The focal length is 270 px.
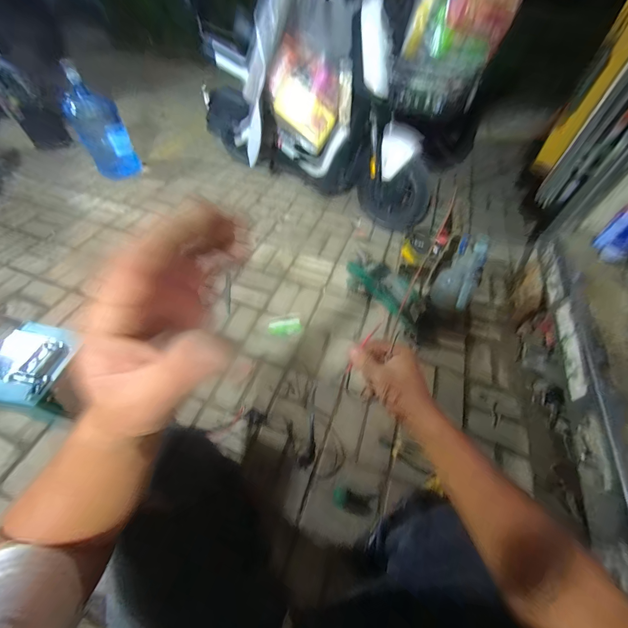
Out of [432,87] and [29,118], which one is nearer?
[432,87]

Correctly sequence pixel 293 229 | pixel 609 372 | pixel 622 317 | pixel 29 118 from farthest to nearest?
pixel 29 118
pixel 293 229
pixel 622 317
pixel 609 372

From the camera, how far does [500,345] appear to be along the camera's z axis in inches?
38.73

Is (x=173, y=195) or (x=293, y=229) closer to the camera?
(x=293, y=229)

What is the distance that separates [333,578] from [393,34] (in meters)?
1.588

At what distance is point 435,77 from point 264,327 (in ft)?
3.324

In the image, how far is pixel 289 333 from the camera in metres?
1.005

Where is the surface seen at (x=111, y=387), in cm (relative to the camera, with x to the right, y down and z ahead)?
(-9.8, 3.6, 13.2)

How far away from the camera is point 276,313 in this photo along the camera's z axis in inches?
41.66

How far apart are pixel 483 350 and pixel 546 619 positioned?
868 millimetres

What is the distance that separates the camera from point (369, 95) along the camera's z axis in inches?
41.90

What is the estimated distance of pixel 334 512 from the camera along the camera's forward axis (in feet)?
2.310

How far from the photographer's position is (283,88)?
1022 millimetres

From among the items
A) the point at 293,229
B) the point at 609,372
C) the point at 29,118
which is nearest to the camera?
the point at 609,372

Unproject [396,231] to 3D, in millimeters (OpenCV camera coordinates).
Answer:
(404, -402, 1327)

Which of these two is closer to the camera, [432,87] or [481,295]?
[432,87]

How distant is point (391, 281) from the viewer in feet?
3.408

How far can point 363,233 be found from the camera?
4.661 ft

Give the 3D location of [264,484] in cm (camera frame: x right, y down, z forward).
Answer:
(-13.5, 46.2, 73.4)

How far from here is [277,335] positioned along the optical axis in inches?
39.38

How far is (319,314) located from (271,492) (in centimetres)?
60.6

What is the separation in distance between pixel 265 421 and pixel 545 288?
1041 millimetres

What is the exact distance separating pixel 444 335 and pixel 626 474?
1.836ft
